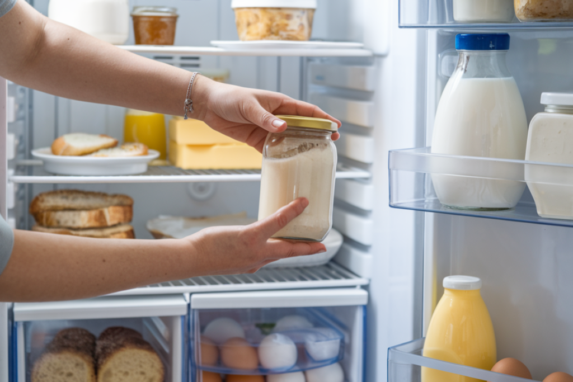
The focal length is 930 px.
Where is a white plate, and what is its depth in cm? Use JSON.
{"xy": [285, 45], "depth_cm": 130.7}
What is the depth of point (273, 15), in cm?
132.9
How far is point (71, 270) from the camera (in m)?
0.93
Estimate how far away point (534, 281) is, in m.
1.09
